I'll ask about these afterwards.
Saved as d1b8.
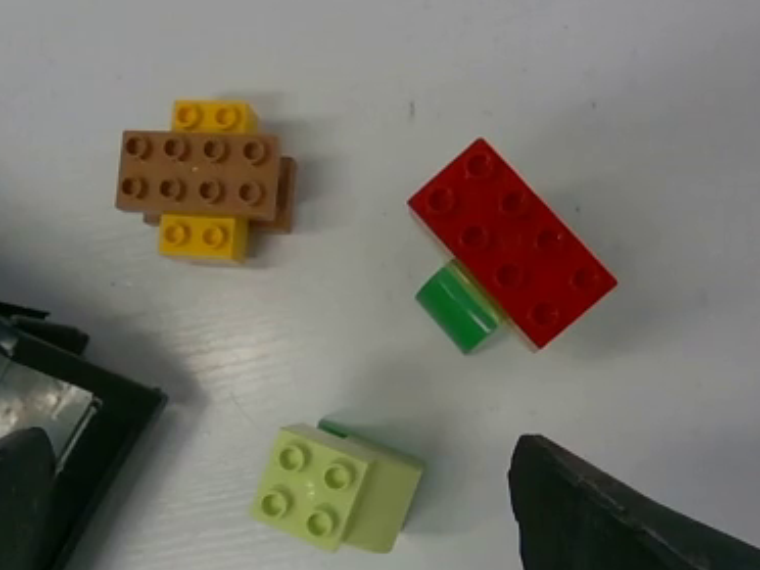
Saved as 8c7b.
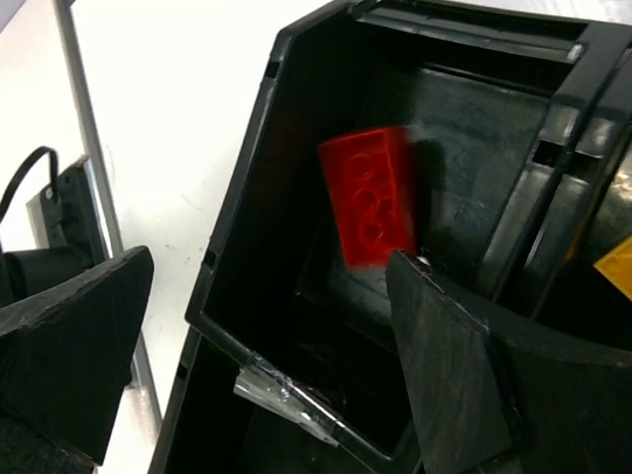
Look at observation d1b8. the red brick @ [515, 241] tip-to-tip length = 6.3 centimeters
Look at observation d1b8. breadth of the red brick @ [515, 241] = 3.1 centimeters
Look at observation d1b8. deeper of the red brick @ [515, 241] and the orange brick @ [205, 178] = the orange brick
